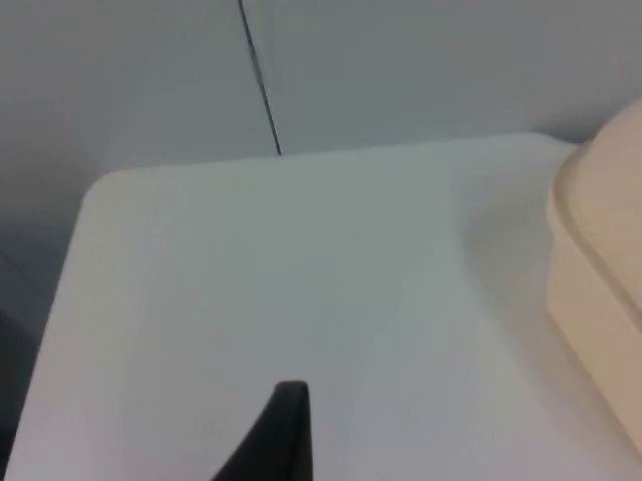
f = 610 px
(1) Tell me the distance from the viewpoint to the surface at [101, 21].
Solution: About 526 millimetres from the camera.
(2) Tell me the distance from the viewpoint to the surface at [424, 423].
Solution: About 472 millimetres from the camera.
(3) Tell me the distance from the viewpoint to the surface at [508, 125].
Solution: About 642 millimetres from the camera.
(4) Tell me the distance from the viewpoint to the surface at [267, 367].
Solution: About 518 millimetres from the camera.
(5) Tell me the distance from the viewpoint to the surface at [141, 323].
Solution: About 561 millimetres from the camera.
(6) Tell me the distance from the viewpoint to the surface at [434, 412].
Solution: About 477 millimetres from the camera.
